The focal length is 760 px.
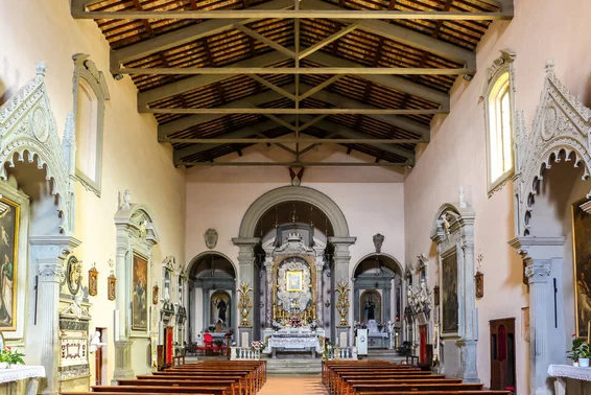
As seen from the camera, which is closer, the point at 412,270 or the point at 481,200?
the point at 481,200

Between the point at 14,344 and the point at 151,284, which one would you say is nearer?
the point at 14,344

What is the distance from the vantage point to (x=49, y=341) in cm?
1285

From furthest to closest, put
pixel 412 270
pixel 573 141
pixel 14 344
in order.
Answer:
pixel 412 270 → pixel 14 344 → pixel 573 141

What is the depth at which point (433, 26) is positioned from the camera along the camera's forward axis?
17778mm

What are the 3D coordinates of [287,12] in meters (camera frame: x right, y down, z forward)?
(-0.16, -3.68, 15.17)

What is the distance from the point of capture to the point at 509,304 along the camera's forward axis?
1583 centimetres

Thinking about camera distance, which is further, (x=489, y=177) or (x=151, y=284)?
(x=151, y=284)

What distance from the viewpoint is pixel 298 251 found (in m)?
30.9

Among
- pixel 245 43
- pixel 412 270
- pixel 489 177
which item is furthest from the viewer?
pixel 412 270

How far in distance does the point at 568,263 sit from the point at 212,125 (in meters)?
16.2

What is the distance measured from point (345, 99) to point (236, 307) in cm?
1024

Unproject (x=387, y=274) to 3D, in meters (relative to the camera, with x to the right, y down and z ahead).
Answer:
(3.96, 3.29, 32.82)

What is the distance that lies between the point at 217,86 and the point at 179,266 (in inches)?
297

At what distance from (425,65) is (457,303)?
626 cm

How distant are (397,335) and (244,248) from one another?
681 centimetres

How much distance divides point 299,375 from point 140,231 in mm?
8212

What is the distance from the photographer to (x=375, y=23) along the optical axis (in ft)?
59.2

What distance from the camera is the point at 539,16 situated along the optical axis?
13866 mm

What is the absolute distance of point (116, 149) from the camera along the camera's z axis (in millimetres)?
19032

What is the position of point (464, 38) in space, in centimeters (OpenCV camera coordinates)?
(401, -378, 1817)

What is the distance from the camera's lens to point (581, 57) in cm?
1183

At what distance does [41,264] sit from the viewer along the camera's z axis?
1294 centimetres
